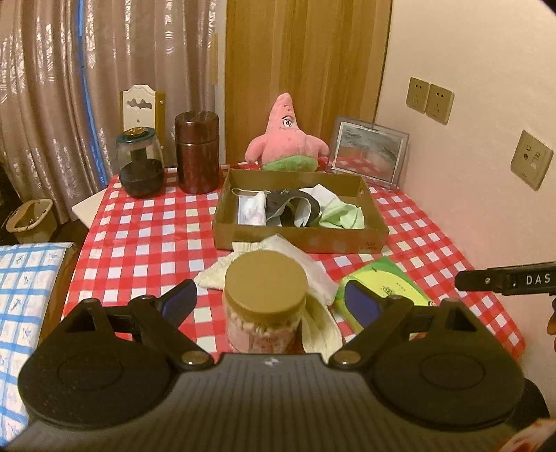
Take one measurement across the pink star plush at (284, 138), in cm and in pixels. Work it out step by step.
True size: about 16.7 cm
Opposite edges: (266, 127), (319, 159)
Apparent size = sqrt((319 - 266)^2 + (159 - 127)^2) = 62 px
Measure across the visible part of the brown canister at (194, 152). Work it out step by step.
True size: about 10.7 cm
Opposite edges: (175, 154), (219, 151)
Apparent size = sqrt((219 - 175)^2 + (154 - 151)^2) = 44 px
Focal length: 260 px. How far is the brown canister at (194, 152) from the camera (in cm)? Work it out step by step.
Distance from the camera = focal length * true size / apparent size = 260 * 10.7 / 44 = 63.2 cm
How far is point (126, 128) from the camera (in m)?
1.14
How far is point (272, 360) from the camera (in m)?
0.06
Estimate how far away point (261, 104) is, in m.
0.69
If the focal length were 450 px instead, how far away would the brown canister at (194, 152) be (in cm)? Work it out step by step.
Distance from the camera = focal length * true size / apparent size = 450 * 10.7 / 44 = 109.4 cm
